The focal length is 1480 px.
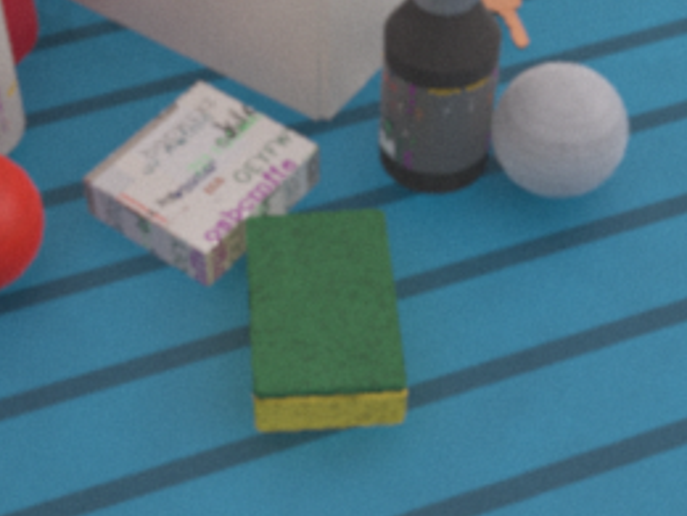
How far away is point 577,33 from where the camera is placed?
2.671 feet

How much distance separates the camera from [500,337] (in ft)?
2.23

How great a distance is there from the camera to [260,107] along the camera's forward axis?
77.5 cm

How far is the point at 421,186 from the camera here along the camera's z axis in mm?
733

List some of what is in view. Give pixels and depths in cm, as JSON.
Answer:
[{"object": "box", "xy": [202, 181], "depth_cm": 70.5}, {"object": "bottle", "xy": [439, 78], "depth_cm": 67.6}]

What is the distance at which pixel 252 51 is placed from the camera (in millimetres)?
763
